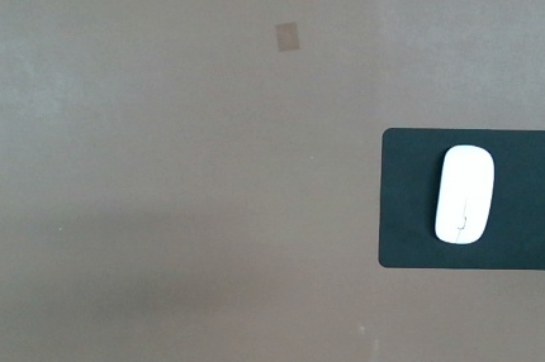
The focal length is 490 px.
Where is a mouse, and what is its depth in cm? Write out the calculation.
Location: (465, 195)
Opposite edges: (458, 243), (472, 145)
Apparent span = √((472 - 458)² + (243 - 145)²) = 99 px
Actual span ≈ 11.1 cm
Depth = focal length × actual span / apparent span = 490 × 11.1 / 99 = 54.9 cm
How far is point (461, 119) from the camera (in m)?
0.55
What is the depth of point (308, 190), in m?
0.57
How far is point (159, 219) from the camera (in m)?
0.57
